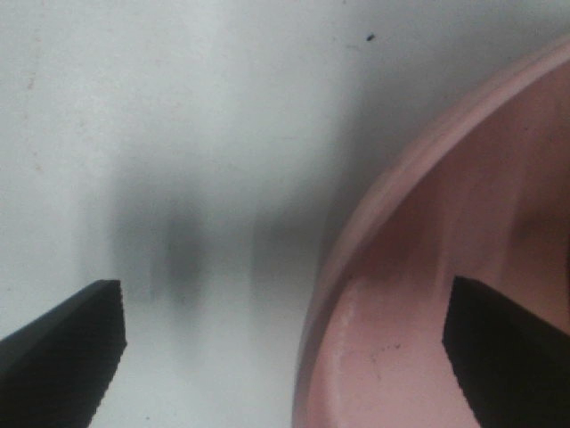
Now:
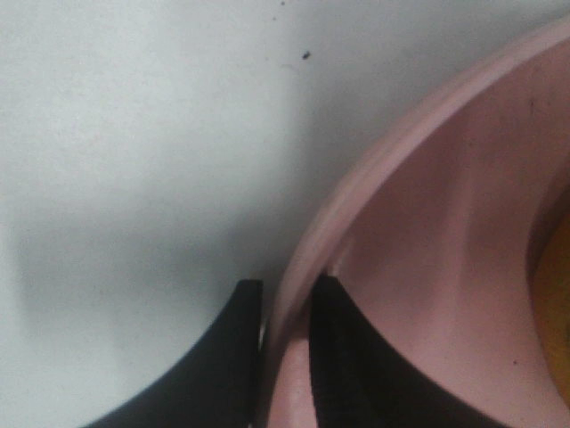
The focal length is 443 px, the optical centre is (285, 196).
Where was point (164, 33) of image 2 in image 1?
[245, 12]
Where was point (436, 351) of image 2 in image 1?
hidden
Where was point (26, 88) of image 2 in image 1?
[122, 56]
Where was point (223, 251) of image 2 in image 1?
[281, 215]
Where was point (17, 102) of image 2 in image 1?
[114, 67]
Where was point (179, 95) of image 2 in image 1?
[253, 69]
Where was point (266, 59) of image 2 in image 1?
[334, 39]
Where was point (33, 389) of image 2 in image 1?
hidden
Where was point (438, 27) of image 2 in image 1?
[495, 16]
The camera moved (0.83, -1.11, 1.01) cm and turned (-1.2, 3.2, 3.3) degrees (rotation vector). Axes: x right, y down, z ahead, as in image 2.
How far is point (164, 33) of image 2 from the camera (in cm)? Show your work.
In image 1: (245, 12)
Lens distortion: small
Without the rotation = (245, 12) rotated by (1.2, -3.2, -3.3) degrees = (208, 3)
Parallax in x = 208 − 164 = 44 px
Pixels from centre = 208 − 285 = -77 px
Depth = (focal length × move right − pixels from centre × move ahead) ÷ parallax = (443 × 0.83 − (-77) × 1.01) ÷ 44 = (367.69 − (-77.77)) ÷ 44 = 445.46 ÷ 44 = 10.1 cm
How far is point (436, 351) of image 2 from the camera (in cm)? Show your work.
In image 1: hidden, so can't triangulate
Depth by eye ≈ 13.1 cm
